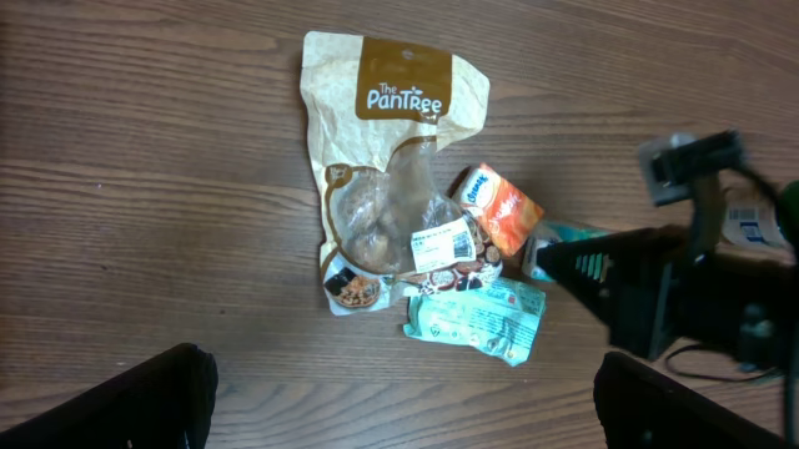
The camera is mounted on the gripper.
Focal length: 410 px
[INFO] offset from gripper axis to the tan Pantree pouch at pixel (395, 95): Left by 0.4 centimetres, up by 2.9 centimetres
[INFO] claw tip to the orange packet at pixel (506, 212) distance: 27.5 centimetres
[INFO] the light-green packet at pixel (487, 318) horizontal offset from tool tip: Right by 7.4 centimetres
[INFO] the white barcode label at pixel (442, 245) sideways correction: Right by 3.2 centimetres
